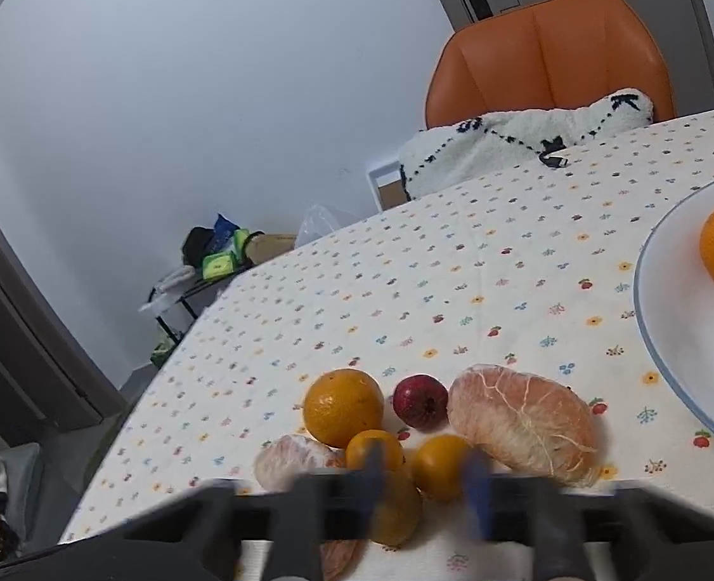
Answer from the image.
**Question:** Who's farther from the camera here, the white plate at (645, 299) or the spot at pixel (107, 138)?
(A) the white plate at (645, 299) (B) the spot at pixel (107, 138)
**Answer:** (B) the spot at pixel (107, 138)

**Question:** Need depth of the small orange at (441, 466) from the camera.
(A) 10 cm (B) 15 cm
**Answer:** (B) 15 cm

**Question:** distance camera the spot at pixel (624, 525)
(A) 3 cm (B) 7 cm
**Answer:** (B) 7 cm

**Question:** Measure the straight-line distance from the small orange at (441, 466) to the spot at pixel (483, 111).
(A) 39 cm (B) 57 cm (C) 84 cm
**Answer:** (C) 84 cm

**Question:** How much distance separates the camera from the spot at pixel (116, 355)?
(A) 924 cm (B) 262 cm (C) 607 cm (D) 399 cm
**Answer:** (B) 262 cm

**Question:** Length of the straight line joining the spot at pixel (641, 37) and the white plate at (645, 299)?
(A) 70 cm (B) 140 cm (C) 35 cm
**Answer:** (A) 70 cm

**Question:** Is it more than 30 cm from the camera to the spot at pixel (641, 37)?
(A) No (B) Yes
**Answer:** (B) Yes

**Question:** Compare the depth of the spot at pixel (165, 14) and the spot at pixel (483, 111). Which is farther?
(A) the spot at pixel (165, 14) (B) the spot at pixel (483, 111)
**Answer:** (A) the spot at pixel (165, 14)

